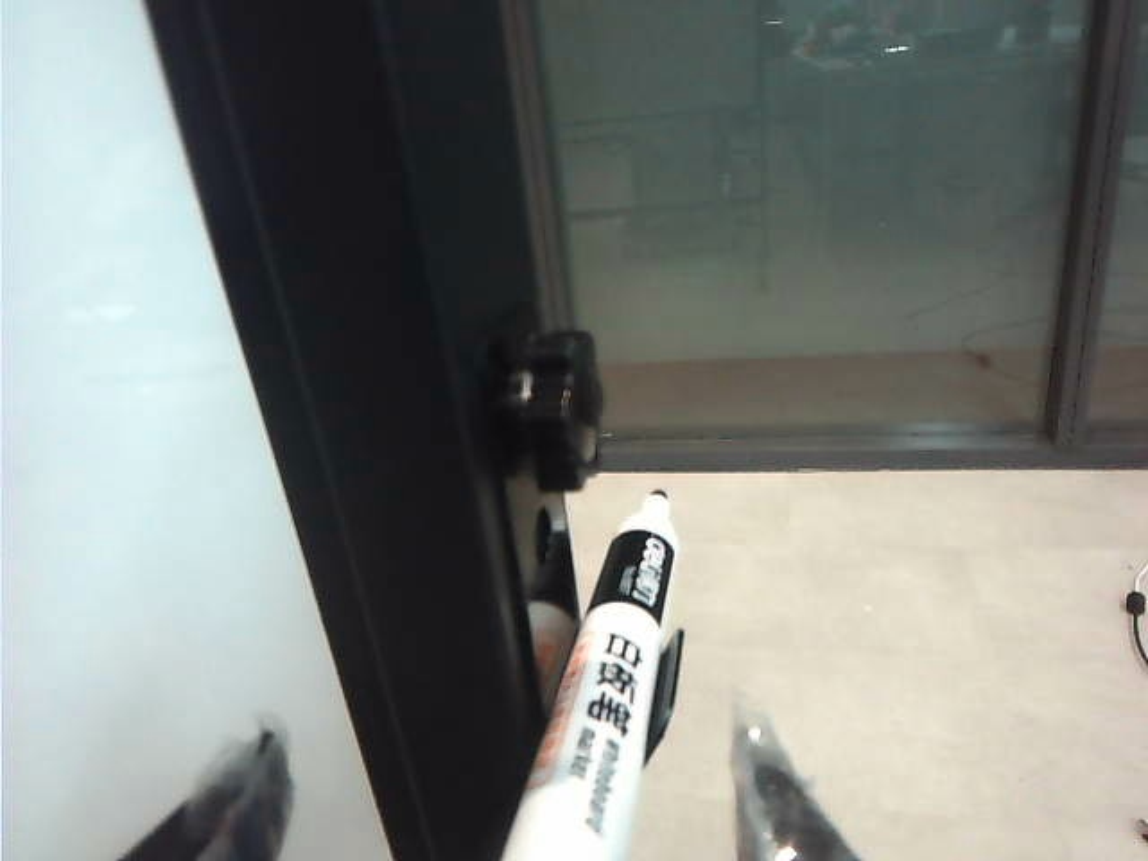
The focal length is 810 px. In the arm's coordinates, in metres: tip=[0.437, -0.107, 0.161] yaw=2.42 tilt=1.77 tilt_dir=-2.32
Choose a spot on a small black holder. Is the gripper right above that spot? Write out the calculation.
Small black holder: pixel (662, 691)
Going straight down, the gripper lands at: (519, 831)
Gap right in the picture ≈ 0.020 m
Gap up in the picture ≈ 0.031 m
Picture right, in the arm's axes = (cos(yaw), sin(yaw)) = (cos(2.42), sin(2.42)) = (-0.751, 0.661)
Picture up, in the arm's axes = (-sin(yaw), cos(yaw)) = (-0.661, -0.751)
Move = gap right · picture right + gap up · picture up = 0.020 · (-0.751, 0.661) + 0.031 · (-0.661, -0.751) = (-0.036, -0.010) m
Target = tip + move = (0.437, -0.107) + (-0.036, -0.010) = (0.401, -0.117) m
Length of the move = √((-0.036)² + (-0.010)²) = 0.037 m
Lined up (within 0.02 m)? 0.037 ≥ 0.02, so no
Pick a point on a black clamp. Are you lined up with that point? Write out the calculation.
Black clamp: pixel (551, 404)
Going straight down, the gripper lands at: (519, 831)
Gap right in the picture ≈ 0.007 m
Gap up in the picture ≈ 0.022 m
Picture right, in the arm's axes = (cos(yaw), sin(yaw)) = (cos(2.42), sin(2.42)) = (-0.751, 0.661)
Picture up, in the arm's axes = (-sin(yaw), cos(yaw)) = (-0.661, -0.751)
Move = gap right · picture right + gap up · picture up = 0.007 · (-0.751, 0.661) + 0.022 · (-0.661, -0.751) = (-0.020, -0.012) m
Target = tip + move = (0.437, -0.107) + (-0.020, -0.012) = (0.417, -0.119) m
Length of the move = √((-0.020)² + (-0.012)²) = 0.023 m
Lined up (within 0.02 m)? 0.023 ≥ 0.02, so no
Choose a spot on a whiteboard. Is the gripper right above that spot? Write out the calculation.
Whiteboard: pixel (108, 449)
Going straight down, the gripper lands at: (519, 831)
Gap right in the picture ≈ -0.065 m
Gap up in the picture ≈ 0.040 m
Picture right, in the arm's axes = (cos(yaw), sin(yaw)) = (cos(2.42), sin(2.42)) = (-0.751, 0.661)
Picture up, in the arm's axes = (-sin(yaw), cos(yaw)) = (-0.661, -0.751)
Move = gap right · picture right + gap up · picture up = -0.065 · (-0.751, 0.661) + 0.040 · (-0.661, -0.751) = (0.022, -0.073) m
Target = tip + move = (0.437, -0.107) + (0.022, -0.073) = (0.459, -0.180) m
Length of the move = √(0.022² + (-0.073)²) = 0.076 m
Lined up (within 0.02 m)? 0.076 ≥ 0.02, so no
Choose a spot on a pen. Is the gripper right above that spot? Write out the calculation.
Pen: pixel (603, 709)
Going straight down, the gripper lands at: (519, 831)
Gap right in the picture ≈ 0.010 m
Gap up in the picture ≈ 0.020 m
Picture right, in the arm's axes = (cos(yaw), sin(yaw)) = (cos(2.42), sin(2.42)) = (-0.751, 0.661)
Picture up, in the arm's axes = (-sin(yaw), cos(yaw)) = (-0.661, -0.751)
Move = gap right · picture right + gap up · picture up = 0.010 · (-0.751, 0.661) + 0.020 · (-0.661, -0.751) = (-0.021, -0.008) m
Target = tip + move = (0.437, -0.107) + (-0.021, -0.008) = (0.416, -0.115) m
Length of the move = √((-0.021)² + (-0.008)²) = 0.022 m
Lined up (within 0.02 m)? 0.022 ≥ 0.02, so no
